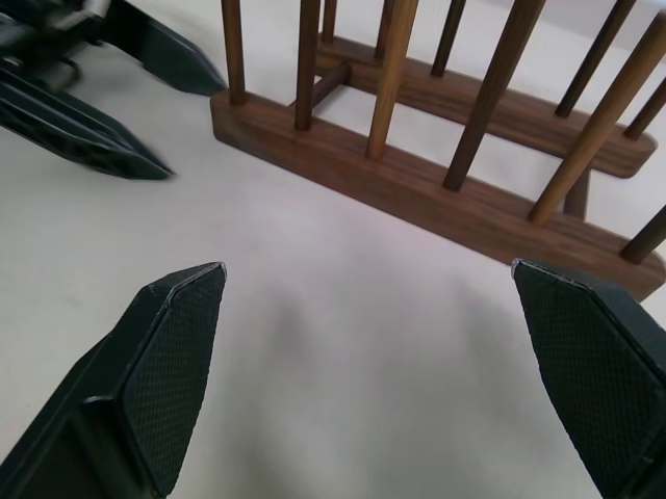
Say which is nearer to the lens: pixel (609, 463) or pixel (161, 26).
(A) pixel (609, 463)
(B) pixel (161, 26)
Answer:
A
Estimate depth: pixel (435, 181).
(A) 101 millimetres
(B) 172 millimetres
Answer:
B
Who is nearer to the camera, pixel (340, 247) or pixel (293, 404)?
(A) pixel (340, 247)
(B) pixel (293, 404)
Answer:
B
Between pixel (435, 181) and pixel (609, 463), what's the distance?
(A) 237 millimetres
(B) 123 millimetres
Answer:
B
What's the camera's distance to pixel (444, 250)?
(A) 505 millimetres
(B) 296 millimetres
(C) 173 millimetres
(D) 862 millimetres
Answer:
C
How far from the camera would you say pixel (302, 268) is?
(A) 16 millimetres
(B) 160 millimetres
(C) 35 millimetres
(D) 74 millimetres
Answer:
B
